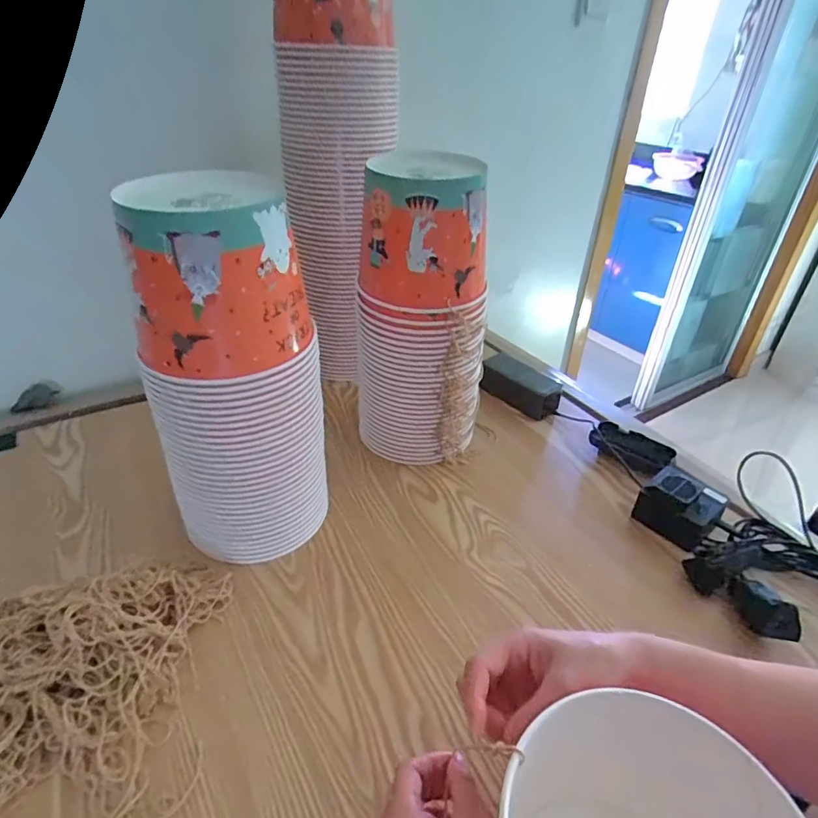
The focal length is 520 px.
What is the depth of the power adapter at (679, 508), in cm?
61.1
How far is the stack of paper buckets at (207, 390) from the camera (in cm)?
50.9
